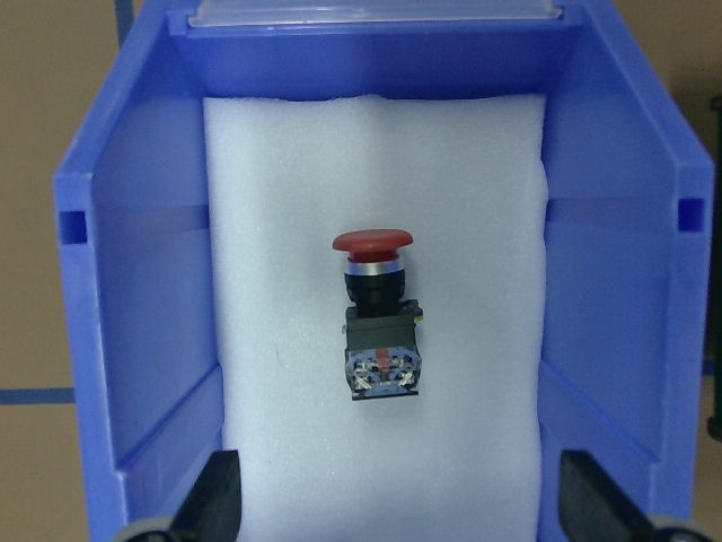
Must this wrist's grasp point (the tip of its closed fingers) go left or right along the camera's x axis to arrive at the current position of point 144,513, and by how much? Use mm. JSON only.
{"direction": "left", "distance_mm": 92}

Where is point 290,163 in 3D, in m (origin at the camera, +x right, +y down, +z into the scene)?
(-0.037, -0.053, 0.257)

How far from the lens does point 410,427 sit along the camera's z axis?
0.892ft

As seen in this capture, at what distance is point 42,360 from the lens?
0.287 m

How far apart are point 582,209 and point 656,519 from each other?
0.403ft

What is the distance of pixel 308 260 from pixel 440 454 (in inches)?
4.83

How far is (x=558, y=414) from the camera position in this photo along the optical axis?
0.819 feet

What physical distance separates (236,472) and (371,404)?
5.36 inches

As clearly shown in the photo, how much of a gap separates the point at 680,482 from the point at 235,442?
0.661 ft

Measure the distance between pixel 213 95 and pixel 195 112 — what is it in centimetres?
1.4

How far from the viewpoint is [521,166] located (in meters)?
0.258

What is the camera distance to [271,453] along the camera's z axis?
274mm

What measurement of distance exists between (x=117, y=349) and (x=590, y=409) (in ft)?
0.620

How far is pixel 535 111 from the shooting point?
10.05 inches

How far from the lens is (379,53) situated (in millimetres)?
227

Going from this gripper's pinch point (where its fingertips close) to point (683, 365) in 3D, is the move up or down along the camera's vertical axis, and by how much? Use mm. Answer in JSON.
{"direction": "up", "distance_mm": 27}

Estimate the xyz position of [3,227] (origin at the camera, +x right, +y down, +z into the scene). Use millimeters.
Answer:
(-194, -23, 279)

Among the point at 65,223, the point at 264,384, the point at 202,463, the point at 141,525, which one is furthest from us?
the point at 264,384

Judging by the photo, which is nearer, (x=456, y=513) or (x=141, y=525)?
(x=141, y=525)

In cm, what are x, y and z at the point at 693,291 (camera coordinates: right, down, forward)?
(10.6, 0.7, 16.9)

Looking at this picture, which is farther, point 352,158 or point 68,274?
point 352,158

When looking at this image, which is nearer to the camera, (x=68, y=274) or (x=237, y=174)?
(x=68, y=274)

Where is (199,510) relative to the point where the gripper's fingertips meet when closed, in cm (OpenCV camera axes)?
(-4.8, -0.6, -4.7)

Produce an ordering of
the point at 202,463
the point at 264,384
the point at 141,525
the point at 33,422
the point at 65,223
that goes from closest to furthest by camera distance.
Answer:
the point at 65,223 → the point at 141,525 → the point at 202,463 → the point at 264,384 → the point at 33,422

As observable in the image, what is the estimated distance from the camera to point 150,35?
0.670 ft

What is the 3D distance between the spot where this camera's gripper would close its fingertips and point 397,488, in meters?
0.129

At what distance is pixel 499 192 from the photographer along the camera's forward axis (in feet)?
0.851
